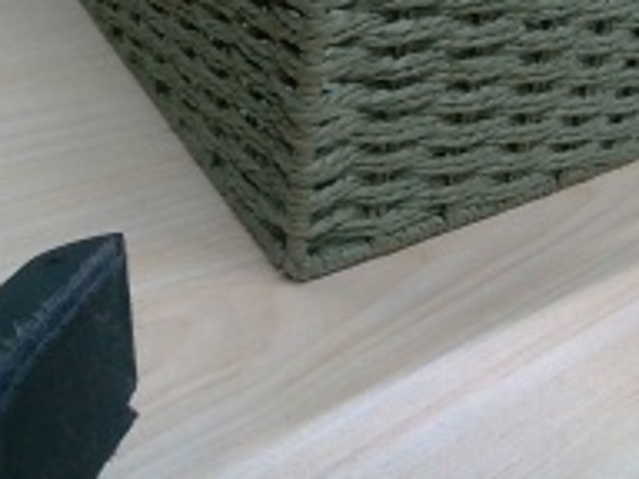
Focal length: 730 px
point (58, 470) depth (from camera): 78 millimeters
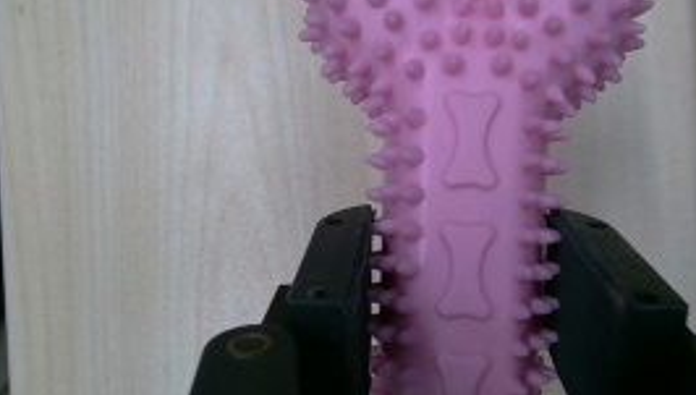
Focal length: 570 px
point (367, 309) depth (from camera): 79 millimeters
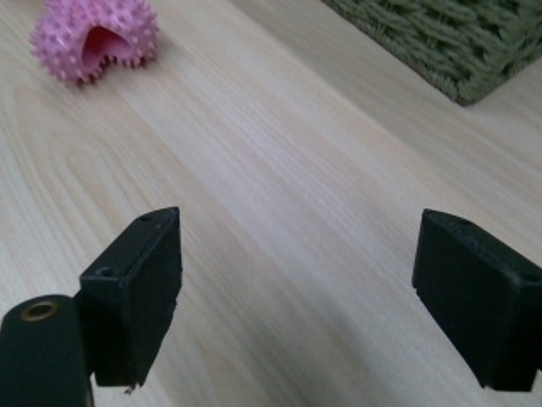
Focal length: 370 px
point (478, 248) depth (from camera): 76 millimeters
